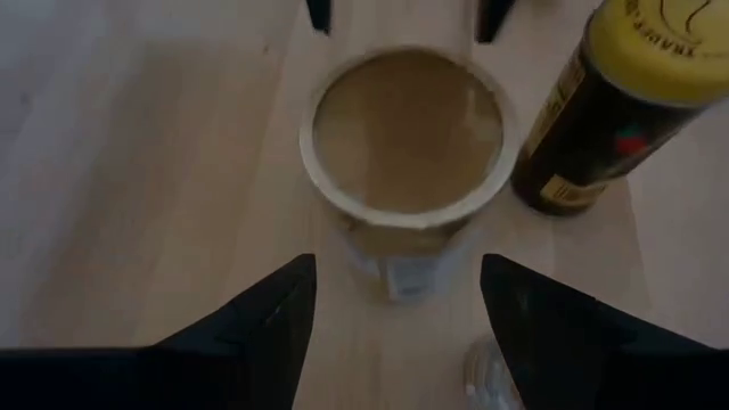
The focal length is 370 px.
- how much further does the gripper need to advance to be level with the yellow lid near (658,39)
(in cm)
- 2.2 centimeters
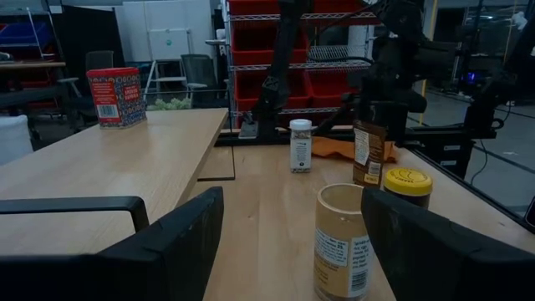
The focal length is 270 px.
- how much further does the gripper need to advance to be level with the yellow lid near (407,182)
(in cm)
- 16.7 centimeters
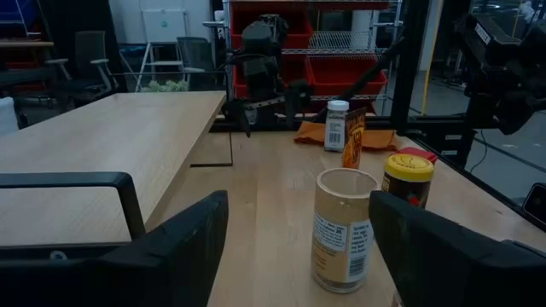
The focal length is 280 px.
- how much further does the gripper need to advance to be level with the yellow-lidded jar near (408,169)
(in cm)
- 17.2 centimeters
